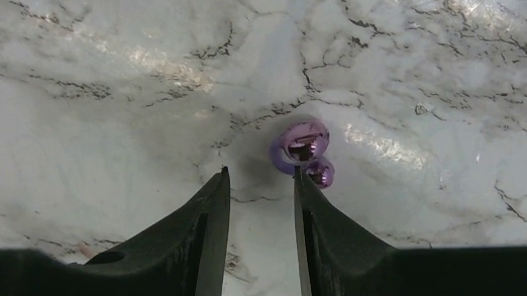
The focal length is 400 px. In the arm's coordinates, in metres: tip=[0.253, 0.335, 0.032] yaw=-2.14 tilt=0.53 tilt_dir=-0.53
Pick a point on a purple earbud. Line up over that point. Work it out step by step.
Purple earbud: pixel (302, 143)
Spot straight below the gripper: (263, 164)
Error right in the picture ≈ 0.015 m
Error up in the picture ≈ 0.014 m
Picture right, in the arm's axes = (cos(yaw), sin(yaw)) = (cos(-2.14), sin(-2.14)) = (-0.539, -0.842)
Picture up, in the arm's axes = (-sin(yaw), cos(yaw)) = (0.842, -0.539)
Move = error right · picture right + error up · picture up = 0.015 · (-0.539, -0.842) + 0.014 · (0.842, -0.539) = (0.004, -0.020) m
New position = tip + move = (0.253, 0.335) + (0.004, -0.020) = (0.257, 0.315) m
Distance to move = √(0.004² + (-0.020)²) = 0.02040 m
Lined up before the move (within 0.02 m)? 0.02040 ≥ 0.02, so no
